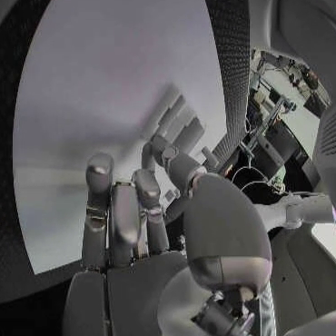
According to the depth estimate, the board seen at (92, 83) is 67 mm from the camera.
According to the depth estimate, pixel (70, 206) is 109 mm from the camera.
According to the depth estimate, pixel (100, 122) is 89 mm from the camera.
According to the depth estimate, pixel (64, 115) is 64 mm from the camera.
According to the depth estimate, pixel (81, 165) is 97 mm from the camera.
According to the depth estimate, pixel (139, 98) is 100 mm from the camera.
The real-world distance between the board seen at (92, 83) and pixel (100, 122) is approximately 27 mm.
